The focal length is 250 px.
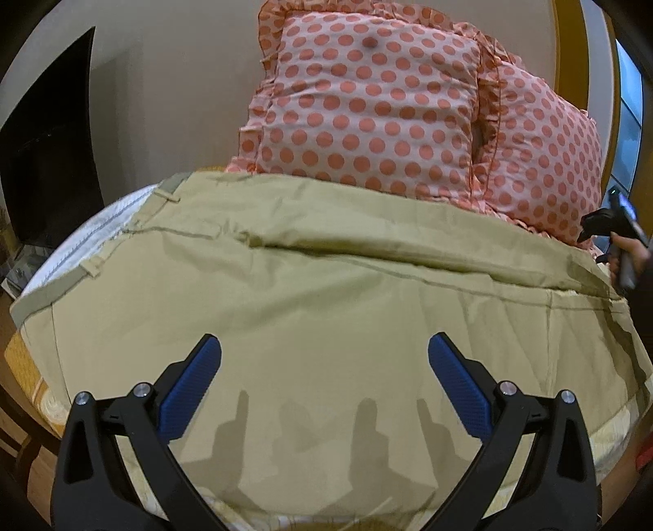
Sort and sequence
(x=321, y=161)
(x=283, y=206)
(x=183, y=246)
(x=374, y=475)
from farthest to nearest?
(x=321, y=161), (x=283, y=206), (x=183, y=246), (x=374, y=475)

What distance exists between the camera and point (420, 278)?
0.236 meters

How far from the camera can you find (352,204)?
350 mm

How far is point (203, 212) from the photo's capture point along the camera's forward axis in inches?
11.57

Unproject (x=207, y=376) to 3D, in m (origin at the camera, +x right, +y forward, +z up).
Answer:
(-0.050, 0.089, -0.046)

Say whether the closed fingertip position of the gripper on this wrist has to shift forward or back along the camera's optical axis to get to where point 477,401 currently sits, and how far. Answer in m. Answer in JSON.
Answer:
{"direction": "back", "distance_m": 0.069}

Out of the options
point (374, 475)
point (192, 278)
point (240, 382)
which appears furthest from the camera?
point (192, 278)

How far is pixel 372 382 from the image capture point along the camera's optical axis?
14.6cm

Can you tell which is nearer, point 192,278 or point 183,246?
point 192,278

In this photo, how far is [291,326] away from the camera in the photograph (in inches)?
6.87

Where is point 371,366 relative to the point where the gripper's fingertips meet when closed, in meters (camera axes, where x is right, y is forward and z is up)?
(0.030, 0.025, -0.031)

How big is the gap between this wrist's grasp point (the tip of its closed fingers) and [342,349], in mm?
42

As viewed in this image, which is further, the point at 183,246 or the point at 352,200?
the point at 352,200

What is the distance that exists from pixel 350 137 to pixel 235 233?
0.266 m

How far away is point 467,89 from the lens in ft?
1.130

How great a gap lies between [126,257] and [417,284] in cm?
31.0

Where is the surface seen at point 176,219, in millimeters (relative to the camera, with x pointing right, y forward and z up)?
(-186, 269, 59)

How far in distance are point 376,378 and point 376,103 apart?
41.8cm

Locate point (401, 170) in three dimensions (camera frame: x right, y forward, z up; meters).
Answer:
(0.132, 0.400, 0.168)

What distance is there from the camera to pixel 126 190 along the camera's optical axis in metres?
0.610

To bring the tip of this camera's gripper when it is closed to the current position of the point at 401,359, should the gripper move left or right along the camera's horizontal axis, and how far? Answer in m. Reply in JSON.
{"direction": "right", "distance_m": 0.053}

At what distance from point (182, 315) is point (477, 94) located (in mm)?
610

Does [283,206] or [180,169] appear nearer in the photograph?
[283,206]

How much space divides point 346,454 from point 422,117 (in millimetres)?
482

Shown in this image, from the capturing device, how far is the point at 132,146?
53.0 cm

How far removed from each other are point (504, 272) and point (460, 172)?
0.246 m

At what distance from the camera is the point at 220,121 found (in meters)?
0.499
